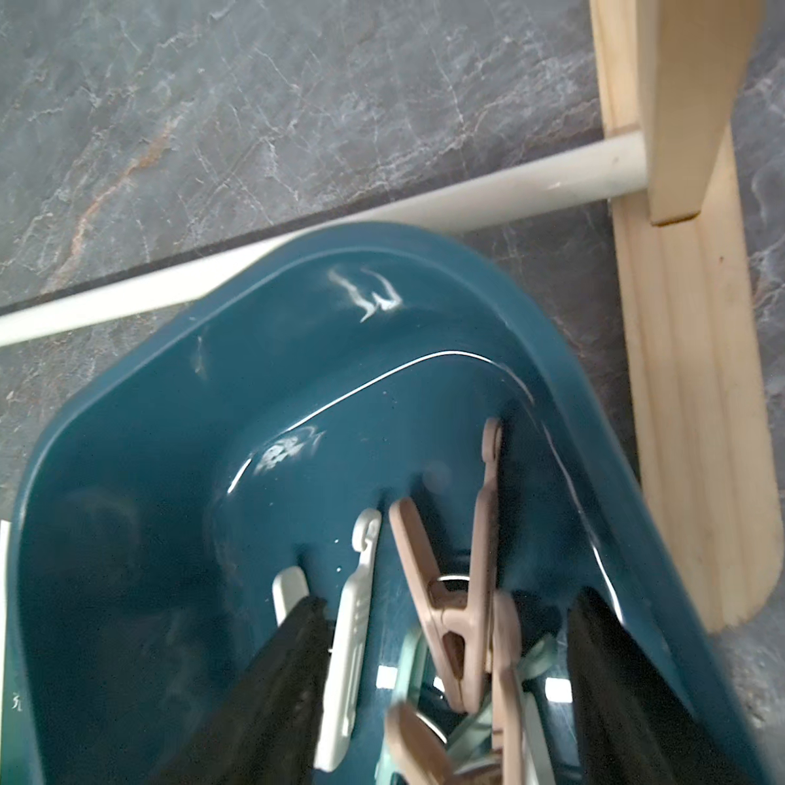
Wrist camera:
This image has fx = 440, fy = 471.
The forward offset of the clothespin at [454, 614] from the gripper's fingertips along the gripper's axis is 2.5 centimeters.
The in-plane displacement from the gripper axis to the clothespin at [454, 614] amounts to 0.2 centimeters left and 2.7 centimeters down.
